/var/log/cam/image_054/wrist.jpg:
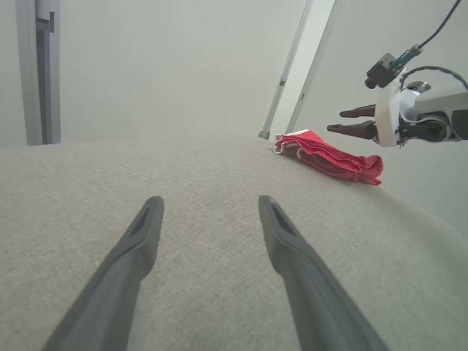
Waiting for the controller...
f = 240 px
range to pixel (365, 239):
23.3cm
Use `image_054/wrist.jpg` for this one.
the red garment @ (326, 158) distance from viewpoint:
37.0cm
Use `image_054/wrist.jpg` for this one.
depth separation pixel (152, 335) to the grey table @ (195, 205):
9.6cm
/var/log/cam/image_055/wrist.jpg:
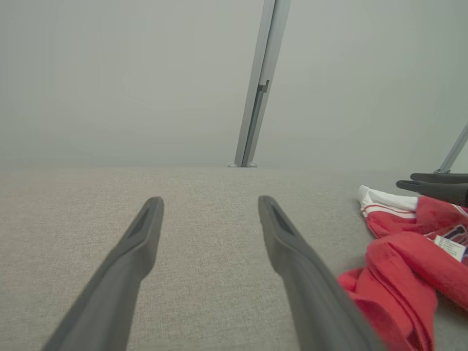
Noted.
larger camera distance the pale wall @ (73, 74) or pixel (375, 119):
Pixel (375, 119)
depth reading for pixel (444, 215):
32.3cm
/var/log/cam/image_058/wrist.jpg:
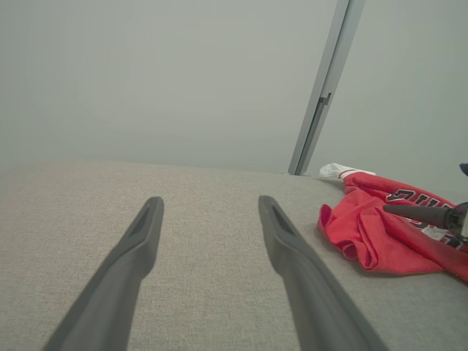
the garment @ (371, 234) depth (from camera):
29.4cm
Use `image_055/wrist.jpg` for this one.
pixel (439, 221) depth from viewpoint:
32.1cm
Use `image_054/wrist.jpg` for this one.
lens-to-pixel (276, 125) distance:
124.9cm
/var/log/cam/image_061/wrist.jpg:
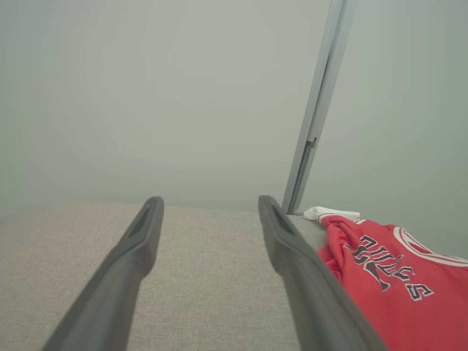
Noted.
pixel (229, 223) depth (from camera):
46.1cm
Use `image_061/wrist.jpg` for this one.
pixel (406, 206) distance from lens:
92.4cm
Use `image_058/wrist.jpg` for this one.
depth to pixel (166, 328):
18.9cm
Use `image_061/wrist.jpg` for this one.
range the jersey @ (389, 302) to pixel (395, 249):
14.0cm
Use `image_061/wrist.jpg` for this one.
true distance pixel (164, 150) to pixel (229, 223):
37.2cm
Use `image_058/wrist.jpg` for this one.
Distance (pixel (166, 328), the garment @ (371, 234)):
24.4cm
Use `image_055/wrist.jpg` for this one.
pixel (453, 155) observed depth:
110.5cm
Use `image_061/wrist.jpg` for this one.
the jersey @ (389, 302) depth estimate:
30.5cm
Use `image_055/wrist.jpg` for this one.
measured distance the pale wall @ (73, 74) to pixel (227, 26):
38.4cm
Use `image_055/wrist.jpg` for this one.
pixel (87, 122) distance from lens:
58.2cm
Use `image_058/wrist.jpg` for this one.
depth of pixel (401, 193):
42.1cm
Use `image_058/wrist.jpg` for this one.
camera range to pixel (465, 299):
26.4cm
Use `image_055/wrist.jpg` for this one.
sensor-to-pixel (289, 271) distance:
7.6cm
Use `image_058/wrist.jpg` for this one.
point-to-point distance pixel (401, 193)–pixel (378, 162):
48.8cm
